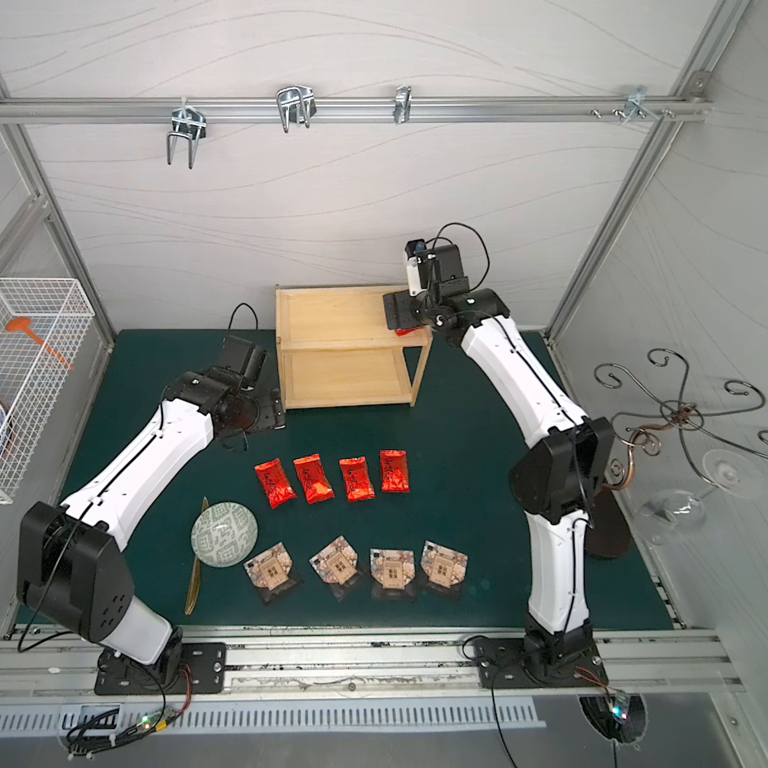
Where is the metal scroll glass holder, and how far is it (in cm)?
(665, 377), 72.9 cm
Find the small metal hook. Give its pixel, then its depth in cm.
(402, 110), 79.6 cm
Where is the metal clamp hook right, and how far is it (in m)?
(636, 105), 0.780 m
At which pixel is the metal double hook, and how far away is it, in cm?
(187, 121), 79.9 cm
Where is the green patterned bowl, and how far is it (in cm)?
(223, 535), 88.3 cm
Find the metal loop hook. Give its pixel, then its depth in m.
(297, 100), 0.779 m
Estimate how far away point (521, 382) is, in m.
0.586
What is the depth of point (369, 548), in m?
0.877
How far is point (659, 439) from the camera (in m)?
0.745
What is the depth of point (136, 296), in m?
1.171
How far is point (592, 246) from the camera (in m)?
1.060
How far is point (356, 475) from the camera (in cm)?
94.7
